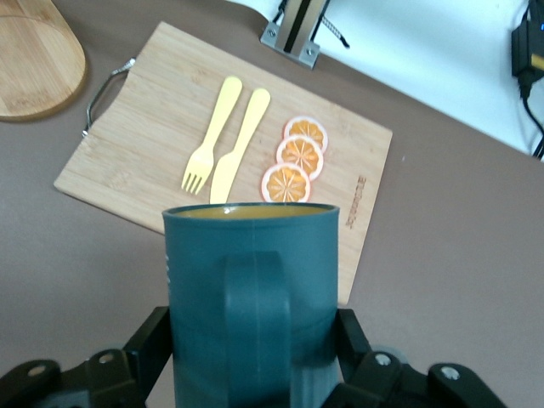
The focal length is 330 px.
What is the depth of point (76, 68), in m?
0.370
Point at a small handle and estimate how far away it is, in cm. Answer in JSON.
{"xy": [257, 309], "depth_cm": 9.6}
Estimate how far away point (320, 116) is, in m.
0.420
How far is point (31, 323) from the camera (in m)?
0.301
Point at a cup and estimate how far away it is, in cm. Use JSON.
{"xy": [252, 267], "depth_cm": 10.3}
